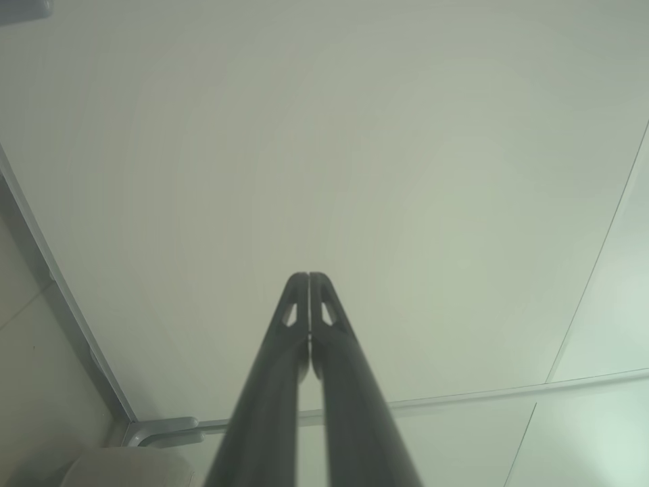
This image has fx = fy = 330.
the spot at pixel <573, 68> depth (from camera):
57.8cm
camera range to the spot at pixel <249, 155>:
58.4cm
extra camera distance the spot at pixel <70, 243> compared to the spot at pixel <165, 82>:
10.1cm
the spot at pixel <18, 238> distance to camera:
64.2cm
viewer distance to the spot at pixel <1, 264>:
59.2cm
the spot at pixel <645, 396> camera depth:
99.8cm
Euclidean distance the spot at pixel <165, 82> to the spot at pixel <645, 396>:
154.3cm
